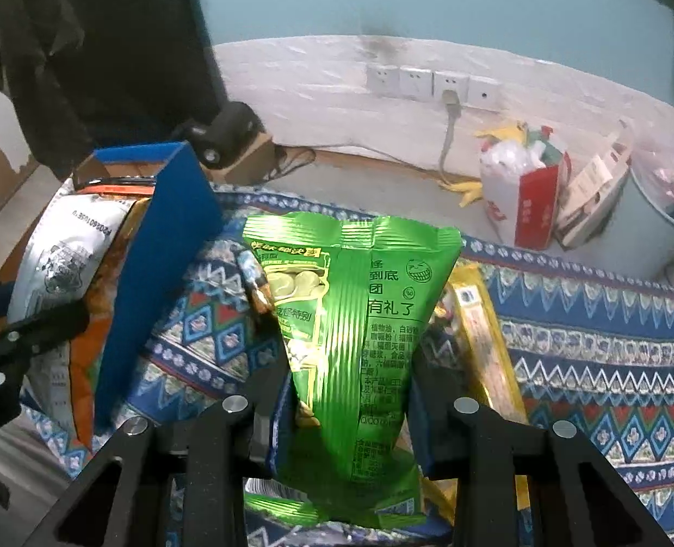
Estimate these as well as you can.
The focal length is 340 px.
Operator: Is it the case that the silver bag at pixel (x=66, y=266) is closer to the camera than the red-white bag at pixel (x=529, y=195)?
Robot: yes
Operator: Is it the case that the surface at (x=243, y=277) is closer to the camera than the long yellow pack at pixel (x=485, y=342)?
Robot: no
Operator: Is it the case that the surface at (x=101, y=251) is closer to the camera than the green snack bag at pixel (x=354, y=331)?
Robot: no
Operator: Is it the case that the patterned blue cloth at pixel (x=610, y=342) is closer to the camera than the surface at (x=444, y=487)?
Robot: no
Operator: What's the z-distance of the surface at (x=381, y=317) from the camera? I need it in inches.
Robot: 3.7 inches
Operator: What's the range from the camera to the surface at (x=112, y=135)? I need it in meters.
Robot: 0.661 meters
